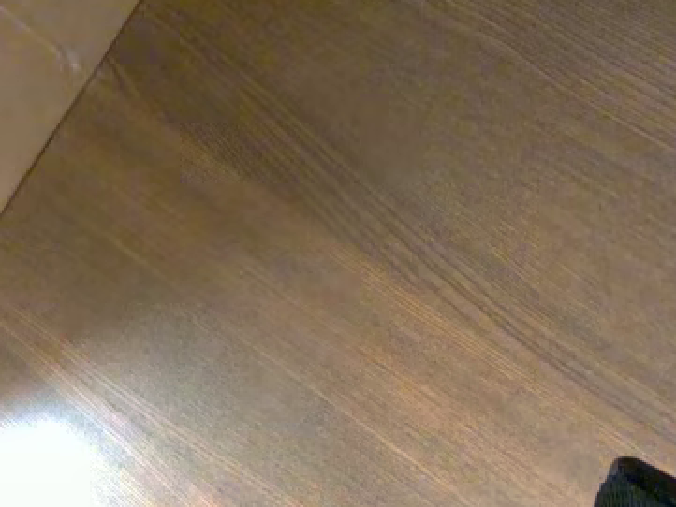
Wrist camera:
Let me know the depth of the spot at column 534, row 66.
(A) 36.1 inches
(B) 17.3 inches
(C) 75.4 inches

(B) 17.3 inches

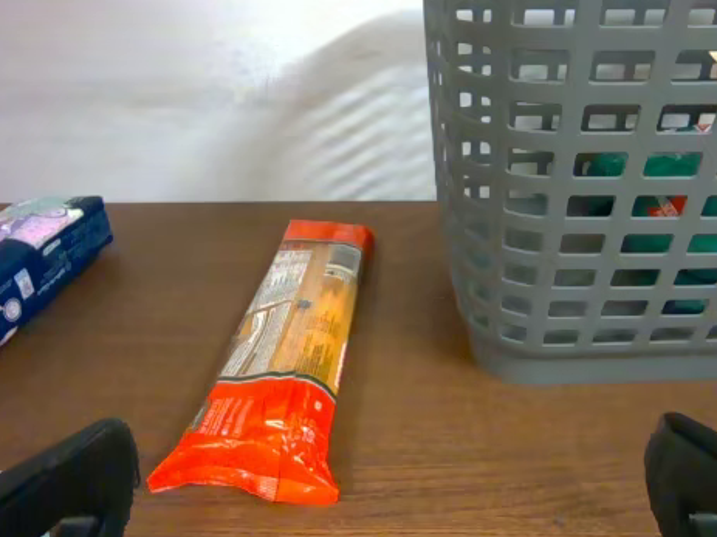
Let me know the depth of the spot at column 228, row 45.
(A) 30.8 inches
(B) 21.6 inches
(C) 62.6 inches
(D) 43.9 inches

(B) 21.6 inches

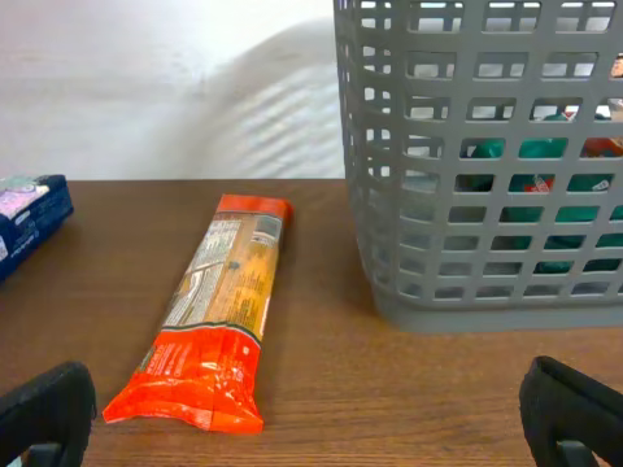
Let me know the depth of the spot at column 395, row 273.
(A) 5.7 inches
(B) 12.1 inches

(B) 12.1 inches

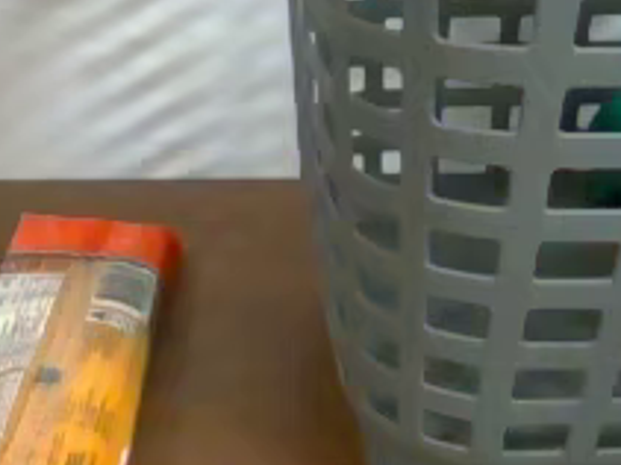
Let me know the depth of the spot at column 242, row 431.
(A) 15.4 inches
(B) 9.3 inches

(A) 15.4 inches

